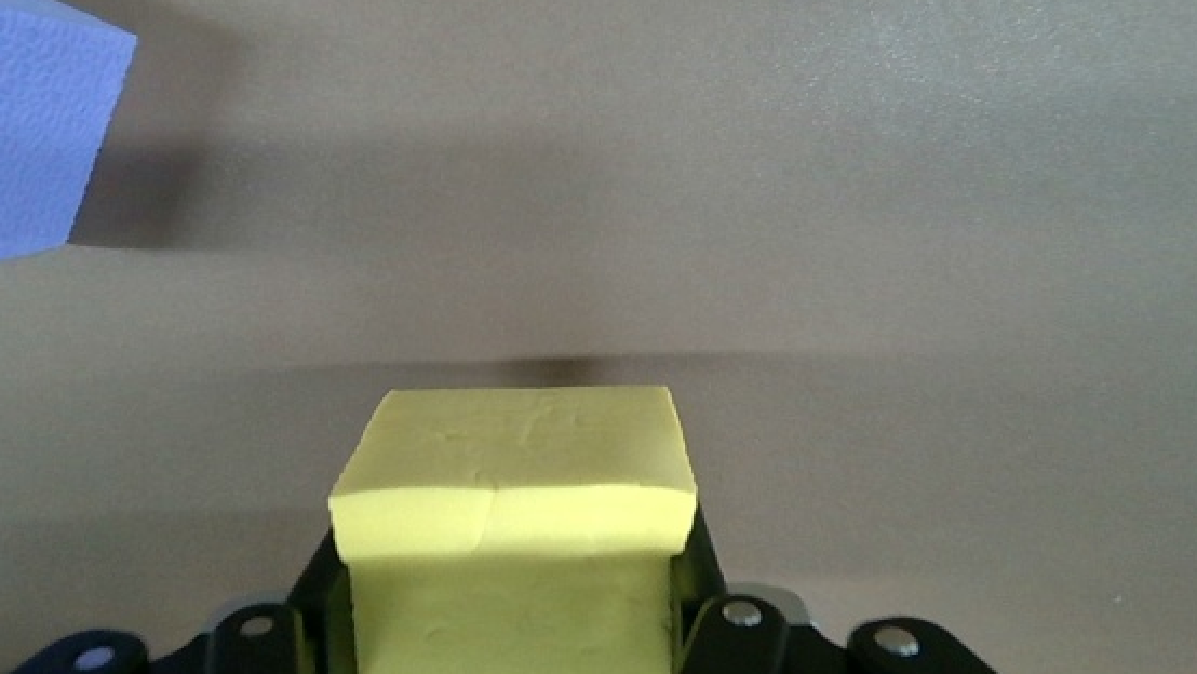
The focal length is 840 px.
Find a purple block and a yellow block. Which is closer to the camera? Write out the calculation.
Purple block: at (1, 81), depth ≈ 17.3 cm
Yellow block: at (510, 521), depth ≈ 12.9 cm
Depths: 12.9 < 17.3
Closer: yellow block
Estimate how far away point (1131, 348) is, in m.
0.220
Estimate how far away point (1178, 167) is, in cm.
21.4
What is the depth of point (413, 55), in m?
0.215
